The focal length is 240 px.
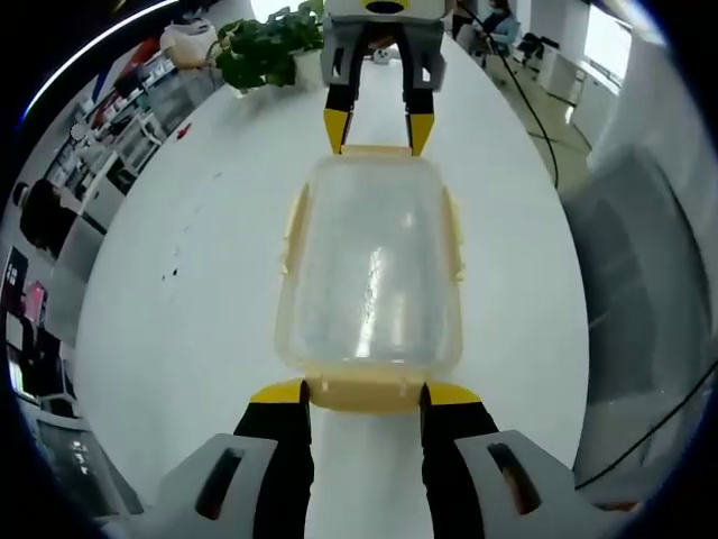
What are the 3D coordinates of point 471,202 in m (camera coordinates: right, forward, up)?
(0.139, 0.279, 0.088)

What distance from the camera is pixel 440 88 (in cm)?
14.1

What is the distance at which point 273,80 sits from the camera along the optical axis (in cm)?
43.9

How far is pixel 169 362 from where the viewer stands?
239 millimetres

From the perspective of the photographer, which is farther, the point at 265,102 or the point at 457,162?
the point at 265,102

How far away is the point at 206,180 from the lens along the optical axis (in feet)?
1.272

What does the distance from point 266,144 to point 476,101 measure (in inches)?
18.34

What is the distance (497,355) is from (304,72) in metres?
0.691

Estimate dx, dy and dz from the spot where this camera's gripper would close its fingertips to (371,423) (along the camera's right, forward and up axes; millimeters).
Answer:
(9, 68, -95)

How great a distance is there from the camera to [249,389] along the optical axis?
8.59 inches

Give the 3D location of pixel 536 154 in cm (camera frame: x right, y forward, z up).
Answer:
(31.1, 30.8, 21.0)

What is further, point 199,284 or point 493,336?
point 199,284

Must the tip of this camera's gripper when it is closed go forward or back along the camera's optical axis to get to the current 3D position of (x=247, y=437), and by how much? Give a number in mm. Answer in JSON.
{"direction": "back", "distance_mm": 68}

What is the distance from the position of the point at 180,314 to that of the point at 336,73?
35.6 cm

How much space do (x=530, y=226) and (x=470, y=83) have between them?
0.482 m

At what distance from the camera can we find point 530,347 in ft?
0.649

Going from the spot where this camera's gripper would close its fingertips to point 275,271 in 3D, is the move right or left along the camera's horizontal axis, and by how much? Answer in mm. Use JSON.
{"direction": "left", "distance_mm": 105}

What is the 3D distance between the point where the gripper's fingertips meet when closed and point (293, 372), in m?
0.133

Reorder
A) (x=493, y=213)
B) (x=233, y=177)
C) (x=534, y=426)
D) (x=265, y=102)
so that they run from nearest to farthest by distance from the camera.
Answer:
(x=534, y=426) → (x=493, y=213) → (x=233, y=177) → (x=265, y=102)

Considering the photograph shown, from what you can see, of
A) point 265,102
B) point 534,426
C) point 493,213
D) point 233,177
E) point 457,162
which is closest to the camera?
point 534,426

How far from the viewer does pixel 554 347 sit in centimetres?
19.1

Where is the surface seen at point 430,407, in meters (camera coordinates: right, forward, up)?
(0.026, 0.082, -0.055)

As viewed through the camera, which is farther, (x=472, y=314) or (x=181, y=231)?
(x=181, y=231)

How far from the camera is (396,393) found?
113mm

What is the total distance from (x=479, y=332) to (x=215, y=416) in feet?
1.039

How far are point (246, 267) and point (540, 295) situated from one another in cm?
36.1

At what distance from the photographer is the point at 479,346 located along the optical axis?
20.9 centimetres
